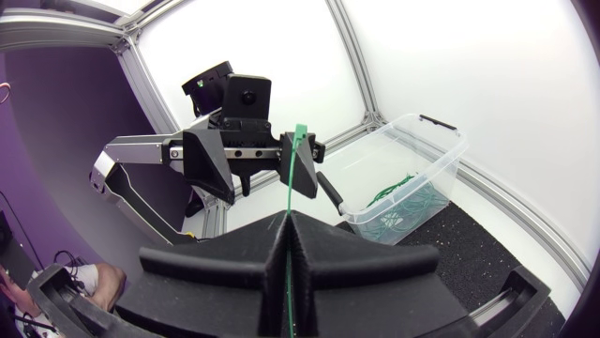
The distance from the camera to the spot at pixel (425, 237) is thirty-six centimetres.
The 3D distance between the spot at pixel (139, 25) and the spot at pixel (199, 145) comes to seventy centimetres.
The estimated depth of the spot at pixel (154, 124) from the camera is sixty-four centimetres.
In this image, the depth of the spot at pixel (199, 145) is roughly fifteen centimetres.
